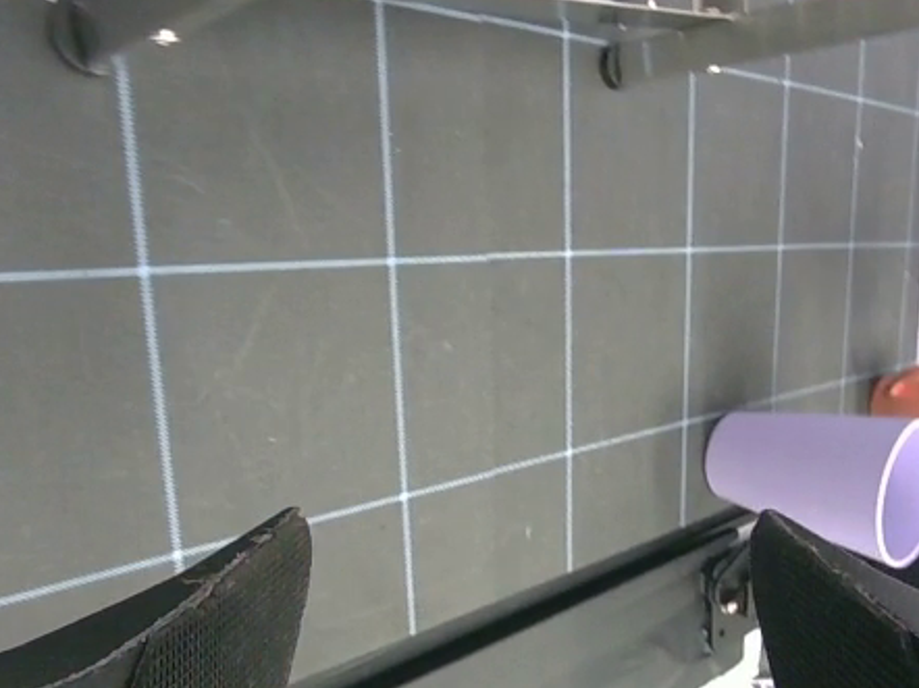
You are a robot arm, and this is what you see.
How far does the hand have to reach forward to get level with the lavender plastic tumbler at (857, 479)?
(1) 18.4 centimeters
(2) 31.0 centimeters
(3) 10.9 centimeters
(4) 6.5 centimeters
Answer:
1
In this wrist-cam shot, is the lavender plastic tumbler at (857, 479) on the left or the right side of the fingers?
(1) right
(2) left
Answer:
1
